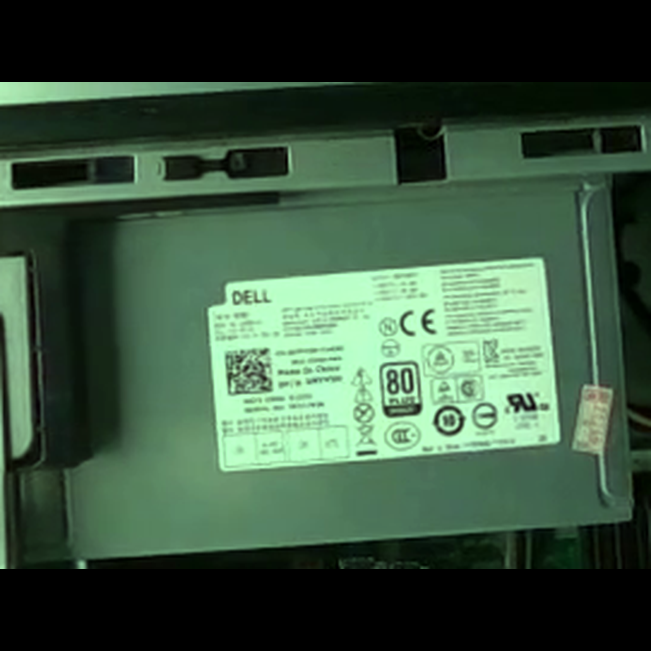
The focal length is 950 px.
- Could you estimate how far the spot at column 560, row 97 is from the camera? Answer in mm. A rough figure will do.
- Approx. 206 mm
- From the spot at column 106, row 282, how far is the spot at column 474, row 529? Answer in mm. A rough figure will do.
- Approx. 100 mm
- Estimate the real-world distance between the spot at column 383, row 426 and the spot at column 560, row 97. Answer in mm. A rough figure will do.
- Approx. 83 mm
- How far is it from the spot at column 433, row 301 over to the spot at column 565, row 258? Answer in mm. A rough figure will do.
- Approx. 32 mm
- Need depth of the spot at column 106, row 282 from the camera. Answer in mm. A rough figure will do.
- Approx. 215 mm
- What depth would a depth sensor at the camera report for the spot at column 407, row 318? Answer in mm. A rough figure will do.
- Approx. 217 mm
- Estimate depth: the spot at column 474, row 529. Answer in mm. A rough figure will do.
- Approx. 220 mm
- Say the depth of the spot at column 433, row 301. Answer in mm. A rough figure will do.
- Approx. 217 mm
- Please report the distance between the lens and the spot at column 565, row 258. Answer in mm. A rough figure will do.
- Approx. 217 mm
